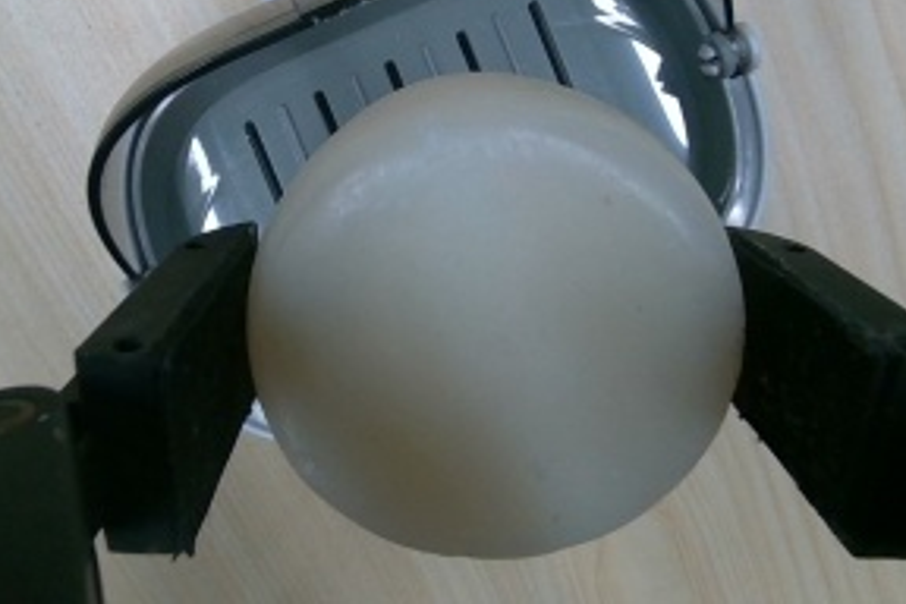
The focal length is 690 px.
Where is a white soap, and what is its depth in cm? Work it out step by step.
Pixel: (495, 306)
Edges: (250, 316), (740, 316)
Size in pixels = 740 - 250 = 490 px
True size ~ 5.8 cm
Depth = focal length * true size / size in pixels = 690 * 5.8 / 490 = 8.2 cm
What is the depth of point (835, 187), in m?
0.191
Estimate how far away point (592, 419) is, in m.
0.077
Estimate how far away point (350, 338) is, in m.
0.076
